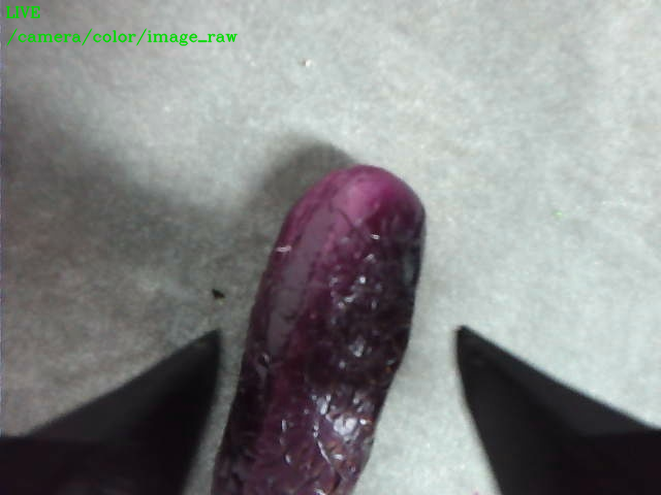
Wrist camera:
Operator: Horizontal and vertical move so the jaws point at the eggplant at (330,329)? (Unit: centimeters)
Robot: 0.2 cm to the left, 1.4 cm up.
